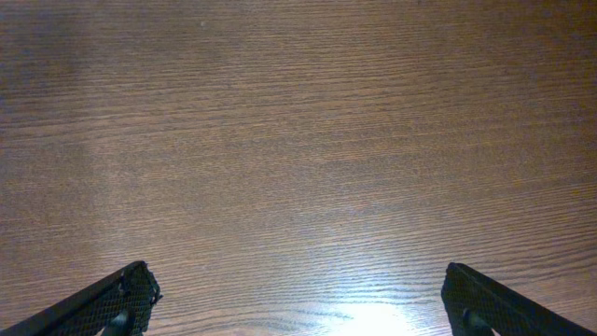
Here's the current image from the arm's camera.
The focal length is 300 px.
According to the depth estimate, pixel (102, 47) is 227 millimetres from the camera.
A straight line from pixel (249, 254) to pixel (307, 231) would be 50 millimetres long.
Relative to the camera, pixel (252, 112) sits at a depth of 244 millimetres.
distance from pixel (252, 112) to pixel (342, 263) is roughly 146 millimetres
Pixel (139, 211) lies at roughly 230 millimetres from the camera.
